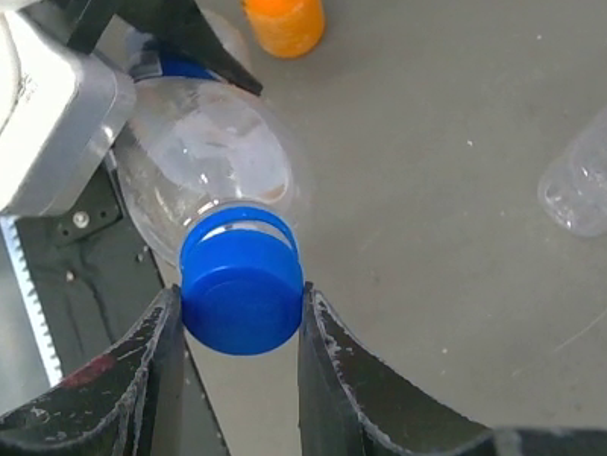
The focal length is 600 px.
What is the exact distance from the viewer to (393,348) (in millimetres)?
480

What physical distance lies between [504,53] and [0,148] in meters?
0.468

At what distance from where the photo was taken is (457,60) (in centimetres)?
51.2

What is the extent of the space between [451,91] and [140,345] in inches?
17.89

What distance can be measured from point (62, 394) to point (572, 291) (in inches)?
17.96

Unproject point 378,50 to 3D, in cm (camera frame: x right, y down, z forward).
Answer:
(6.5, -15.5, 52.4)

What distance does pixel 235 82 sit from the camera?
256mm

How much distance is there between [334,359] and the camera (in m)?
0.100

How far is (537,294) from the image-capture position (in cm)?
47.2

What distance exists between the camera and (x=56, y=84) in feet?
0.393

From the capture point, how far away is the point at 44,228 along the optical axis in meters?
0.533

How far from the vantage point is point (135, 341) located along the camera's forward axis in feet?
0.342

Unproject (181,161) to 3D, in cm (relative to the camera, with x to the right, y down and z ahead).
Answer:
(-3.5, -1.9, 16.8)

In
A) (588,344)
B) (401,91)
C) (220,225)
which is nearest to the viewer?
(220,225)

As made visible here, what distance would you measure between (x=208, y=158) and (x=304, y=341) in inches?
3.08

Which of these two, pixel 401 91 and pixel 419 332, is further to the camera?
pixel 401 91

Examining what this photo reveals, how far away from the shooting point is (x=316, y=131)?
1.706 ft

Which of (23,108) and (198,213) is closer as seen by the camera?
(23,108)

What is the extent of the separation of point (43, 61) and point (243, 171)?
2.64 inches

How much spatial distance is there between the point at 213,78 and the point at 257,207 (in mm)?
106

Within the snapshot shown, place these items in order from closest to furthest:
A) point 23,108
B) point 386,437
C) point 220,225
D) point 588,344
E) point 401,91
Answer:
point 386,437 < point 23,108 < point 220,225 < point 588,344 < point 401,91

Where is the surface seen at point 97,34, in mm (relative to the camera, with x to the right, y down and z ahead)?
(-45, -42, 126)

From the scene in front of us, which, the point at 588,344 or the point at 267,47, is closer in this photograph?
the point at 588,344
